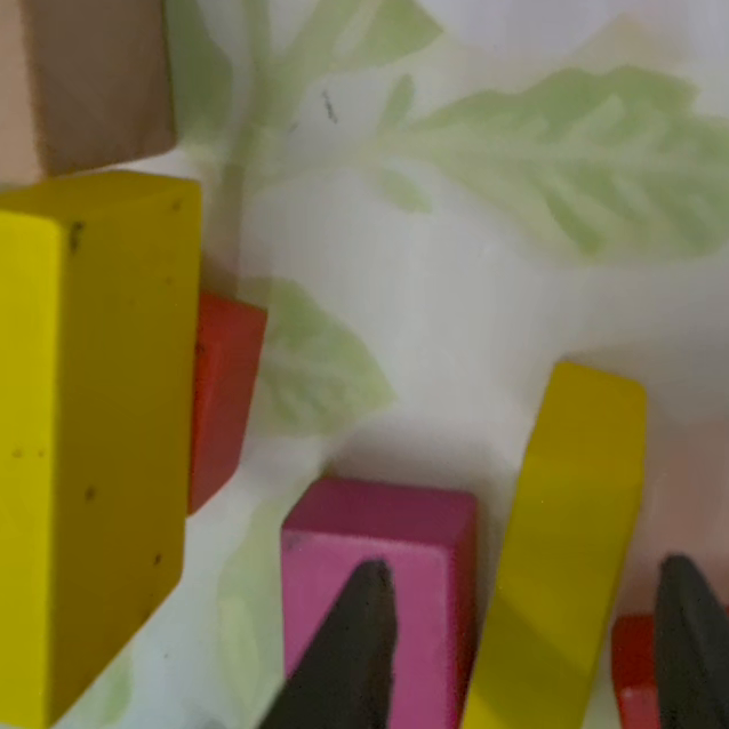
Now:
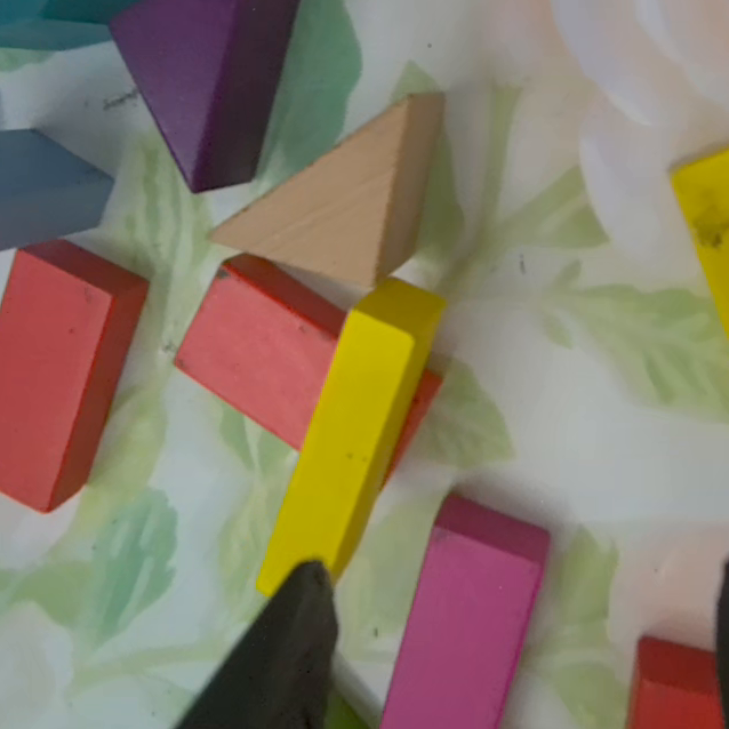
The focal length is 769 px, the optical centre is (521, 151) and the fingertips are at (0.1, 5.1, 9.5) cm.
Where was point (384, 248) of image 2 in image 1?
[48, 112]
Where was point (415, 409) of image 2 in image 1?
[215, 364]
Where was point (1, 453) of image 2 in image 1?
out of view
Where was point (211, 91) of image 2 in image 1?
out of view
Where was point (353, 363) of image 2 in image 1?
out of view
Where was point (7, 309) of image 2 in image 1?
out of view
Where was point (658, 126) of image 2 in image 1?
out of view
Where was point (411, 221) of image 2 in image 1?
[153, 88]
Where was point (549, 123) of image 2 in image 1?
out of view
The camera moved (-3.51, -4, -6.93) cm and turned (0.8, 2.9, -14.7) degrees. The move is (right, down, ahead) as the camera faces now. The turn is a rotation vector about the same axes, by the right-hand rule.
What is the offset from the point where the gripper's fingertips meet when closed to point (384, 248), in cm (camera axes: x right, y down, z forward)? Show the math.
Match in image 1: (48, 112)
Lens distortion: small
Corrected for the turn = (48, 112) rotated by (-0.8, -2.9, 14.7) degrees = (19, -6)
Disparity in x = 19 - 384 = -365 px
Pixels from centre = 19 - 521 = -502 px
Depth = (focal length × move right - pixels from centre × move ahead) / disparity = (769 × (-3.51) - (-502) × (-6.93)) / (-365) = (-2699.19 - 3478.86) / (-365) = -6178.05 / (-365) = 16.9 cm
Right of the camera = (x - centre x) × depth / focal length = (384 - 521) × 16.9 / 769 = -3.0 cm
Down from the camera = (y - centre y) × depth / focal length = (248 - 151) × 16.9 / 769 = 2.1 cm
Offset = (right, down, depth) - fingertips = (-3.0, 2.1, 16.9) - (0.1, 5.1, 9.5) = (-3.1, -3.0, 7.4) cm
Would the fingertips close on that exact spot? no
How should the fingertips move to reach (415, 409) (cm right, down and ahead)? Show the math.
Match in image 1: (215, 364)
Lens distortion: small
Corrected for the turn = (215, 364) rotated by (-0.8, -2.9, 14.7) degrees = (121, 289)
Disparity in x = 121 - 415 = -294 px
Pixels from centre = 121 - 521 = -400 px
Depth = (focal length × move right - pixels from centre × move ahead) / disparity = (769 × (-3.51) - (-400) × (-6.93)) / (-294) = (-2699.19 - 2772) / (-294) = -5471.19 / (-294) = 18.6 cm
Right of the camera ≈ -2.6 cm
Down from the camera ≈ 5.8 cm
Offset = (right, down, depth) - fingertips = (-2.6, 5.8, 18.6) - (0.1, 5.1, 9.5) = (-2.7, 0.7, 9.1) cm
Would the fingertips close on that exact spot? no
